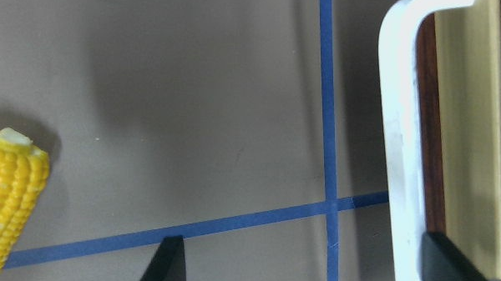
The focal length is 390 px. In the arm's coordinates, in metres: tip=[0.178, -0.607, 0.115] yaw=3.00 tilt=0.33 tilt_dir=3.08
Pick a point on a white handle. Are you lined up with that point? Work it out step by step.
White handle: at (402, 22)
Spot straight below the gripper: (232, 171)
Error right in the picture: about 0.025 m
Error up in the picture: about 0.086 m
Picture right, in the arm's axes = (cos(yaw), sin(yaw)) = (cos(3.00), sin(3.00)) = (-0.990, 0.141)
Picture up, in the arm's axes = (-sin(yaw), cos(yaw)) = (-0.141, -0.990)
Move = error right * picture right + error up * picture up = 0.025 * (-0.990, 0.141) + 0.086 * (-0.141, -0.990) = (-0.037, -0.082) m
Target = tip + move = (0.178, -0.607) + (-0.037, -0.082) = (0.141, -0.689) m
Length of the move = sqrt((-0.037)^2 + (-0.082)^2) = 0.090 m
Lined up (within 0.02 m)? 0.090 >= 0.02, so no
